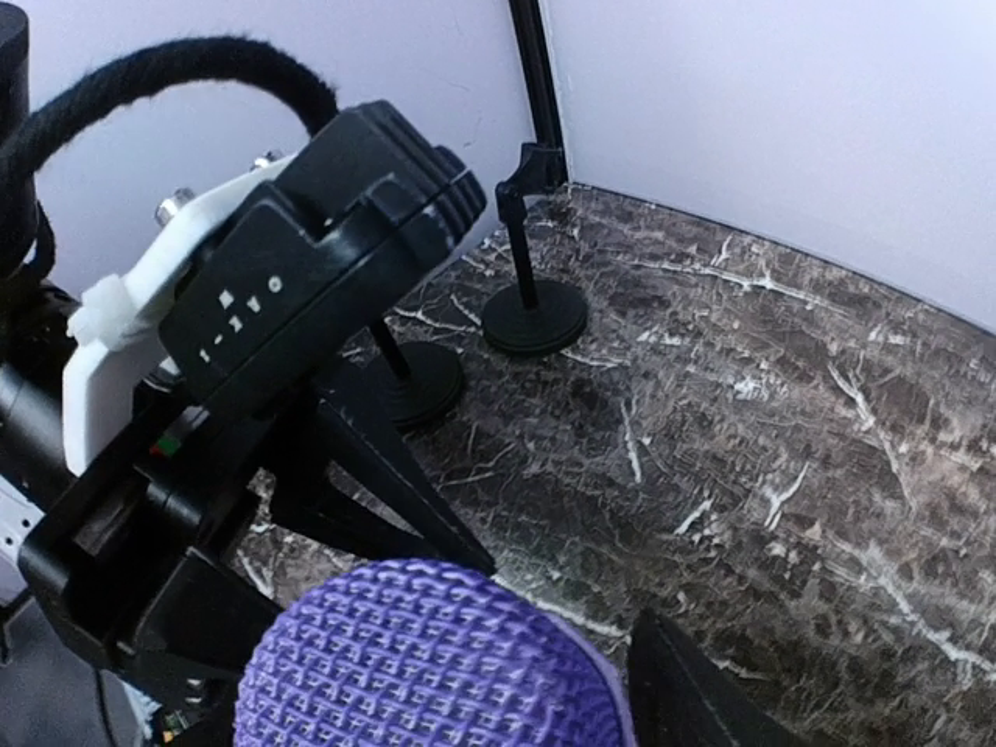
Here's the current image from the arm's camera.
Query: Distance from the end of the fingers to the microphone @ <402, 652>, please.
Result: About 3.1 centimetres
